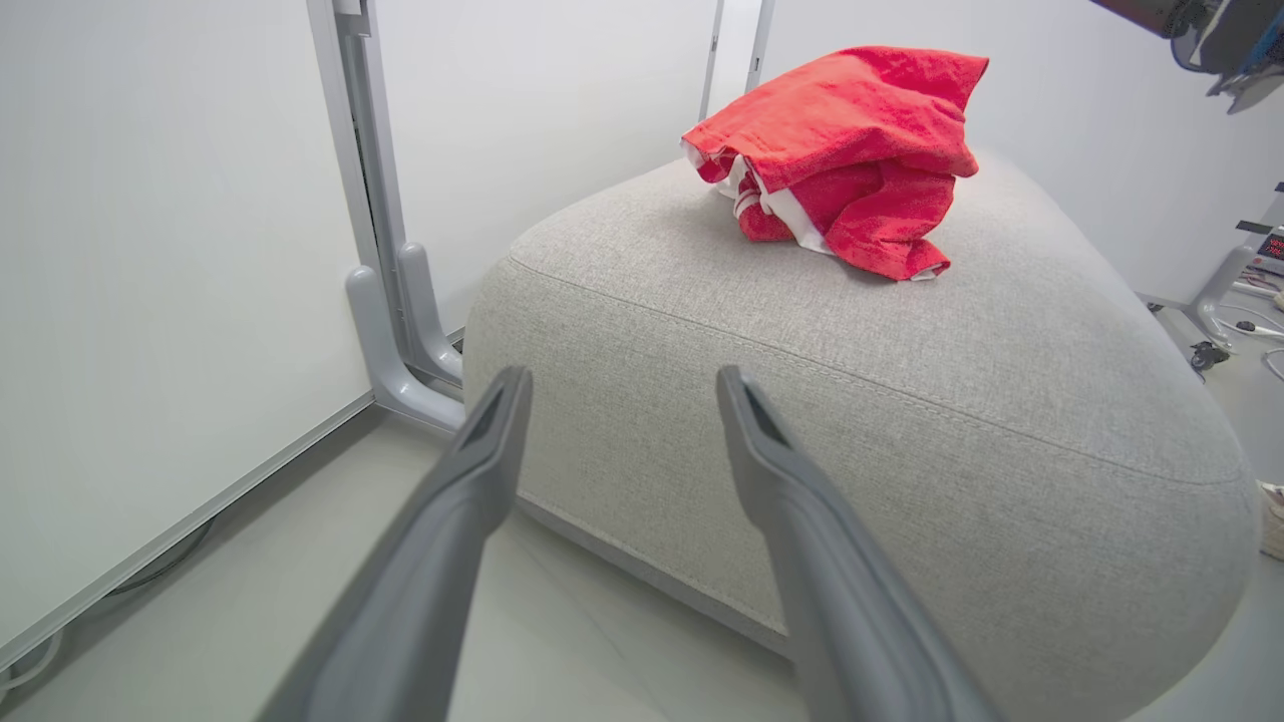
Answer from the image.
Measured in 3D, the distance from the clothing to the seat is 16.4 cm.
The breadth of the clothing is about 20.3 cm.
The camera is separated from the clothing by 30.9 cm.
